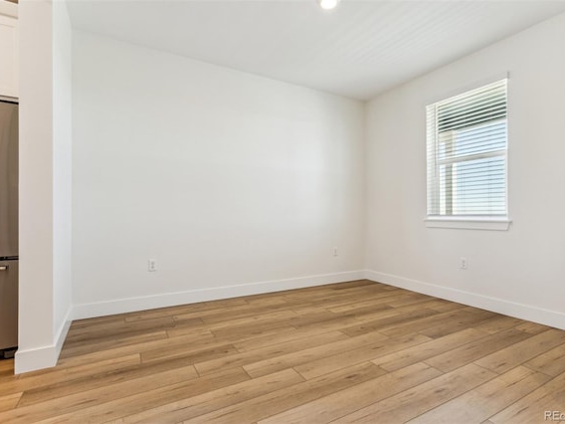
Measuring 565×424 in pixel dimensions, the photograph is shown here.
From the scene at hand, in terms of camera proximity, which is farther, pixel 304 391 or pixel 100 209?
pixel 100 209

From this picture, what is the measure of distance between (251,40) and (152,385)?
2895mm

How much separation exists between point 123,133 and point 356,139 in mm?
2986

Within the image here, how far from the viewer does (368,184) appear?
14.5 ft

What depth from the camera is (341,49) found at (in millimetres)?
3055

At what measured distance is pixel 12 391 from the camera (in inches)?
65.0

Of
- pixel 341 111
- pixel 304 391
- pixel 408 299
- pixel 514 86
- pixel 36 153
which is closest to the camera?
pixel 304 391

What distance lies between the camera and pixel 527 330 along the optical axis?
241cm

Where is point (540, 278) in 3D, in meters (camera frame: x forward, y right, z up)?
(2.58, 2.23, -0.57)

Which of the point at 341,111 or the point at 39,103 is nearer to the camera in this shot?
the point at 39,103

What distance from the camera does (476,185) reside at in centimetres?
313

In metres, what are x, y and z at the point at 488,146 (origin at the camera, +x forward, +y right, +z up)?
(3.00, 2.07, 0.65)

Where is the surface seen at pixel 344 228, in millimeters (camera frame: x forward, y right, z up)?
(4286, 882, -231)

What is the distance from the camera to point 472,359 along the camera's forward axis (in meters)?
1.94

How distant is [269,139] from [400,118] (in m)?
1.74

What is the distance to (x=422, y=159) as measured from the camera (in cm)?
365

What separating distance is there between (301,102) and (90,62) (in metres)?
2.31

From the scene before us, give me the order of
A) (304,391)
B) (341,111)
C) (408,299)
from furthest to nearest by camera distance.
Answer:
1. (341,111)
2. (408,299)
3. (304,391)

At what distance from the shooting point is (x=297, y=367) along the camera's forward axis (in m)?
1.87

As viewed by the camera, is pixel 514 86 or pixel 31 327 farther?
pixel 514 86

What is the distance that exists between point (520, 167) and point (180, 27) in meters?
3.30

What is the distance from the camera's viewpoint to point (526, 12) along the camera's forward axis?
2425mm

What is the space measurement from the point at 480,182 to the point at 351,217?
1686mm
